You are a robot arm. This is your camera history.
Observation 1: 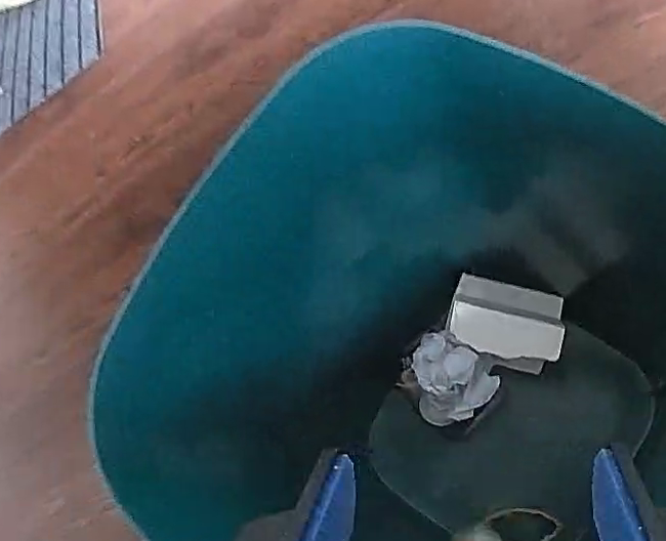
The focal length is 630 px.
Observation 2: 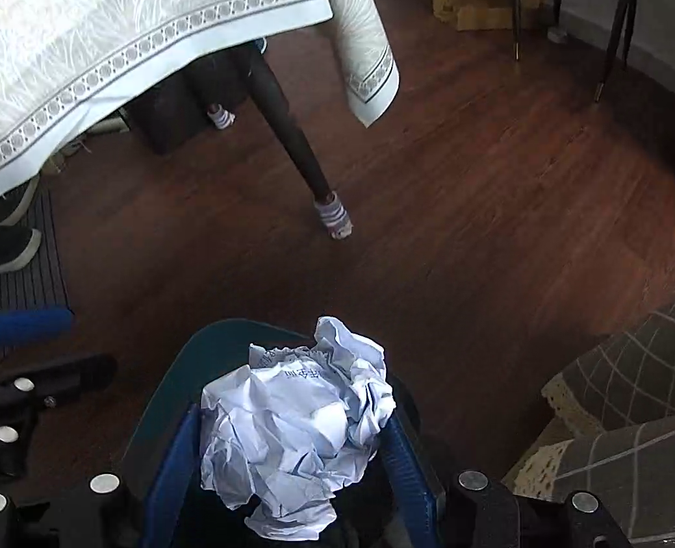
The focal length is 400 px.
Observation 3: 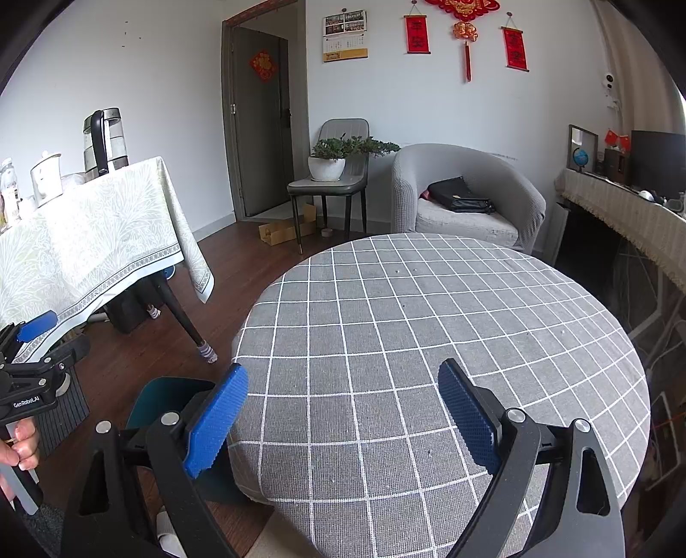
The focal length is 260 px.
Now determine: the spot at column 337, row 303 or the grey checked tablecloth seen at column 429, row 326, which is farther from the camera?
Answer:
spot at column 337, row 303
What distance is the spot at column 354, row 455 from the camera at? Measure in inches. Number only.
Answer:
5.7
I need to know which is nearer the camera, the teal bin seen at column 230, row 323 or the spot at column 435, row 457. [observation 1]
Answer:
teal bin seen at column 230, row 323
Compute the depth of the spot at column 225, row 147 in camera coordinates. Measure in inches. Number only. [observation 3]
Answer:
77.1
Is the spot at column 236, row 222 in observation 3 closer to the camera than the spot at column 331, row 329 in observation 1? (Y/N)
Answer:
N
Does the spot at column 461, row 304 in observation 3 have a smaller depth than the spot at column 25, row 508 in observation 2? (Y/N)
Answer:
N
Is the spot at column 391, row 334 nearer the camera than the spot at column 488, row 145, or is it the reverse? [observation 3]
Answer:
spot at column 391, row 334
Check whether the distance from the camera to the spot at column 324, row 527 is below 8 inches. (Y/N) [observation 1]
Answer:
Y
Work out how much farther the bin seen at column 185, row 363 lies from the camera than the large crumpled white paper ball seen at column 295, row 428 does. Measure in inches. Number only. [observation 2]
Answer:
9.4
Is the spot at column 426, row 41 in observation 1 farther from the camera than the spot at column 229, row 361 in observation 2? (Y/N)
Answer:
N
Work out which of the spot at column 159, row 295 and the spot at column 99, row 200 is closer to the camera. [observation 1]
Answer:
spot at column 159, row 295
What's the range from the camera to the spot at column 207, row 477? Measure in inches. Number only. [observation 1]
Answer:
11.0
